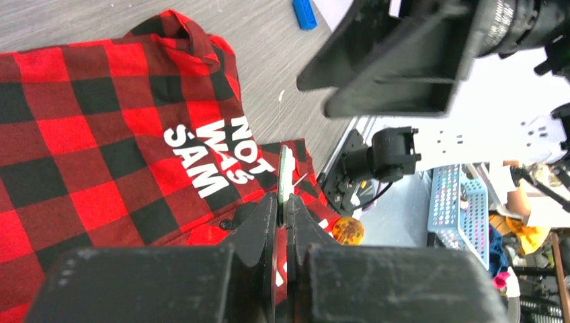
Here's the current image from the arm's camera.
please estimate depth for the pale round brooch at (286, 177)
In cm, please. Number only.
13.8
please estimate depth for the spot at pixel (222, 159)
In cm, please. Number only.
36.2
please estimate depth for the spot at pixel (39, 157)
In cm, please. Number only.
26.4
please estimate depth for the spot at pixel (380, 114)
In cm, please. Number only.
19.2
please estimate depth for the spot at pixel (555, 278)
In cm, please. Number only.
235.6
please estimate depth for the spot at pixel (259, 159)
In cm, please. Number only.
42.2
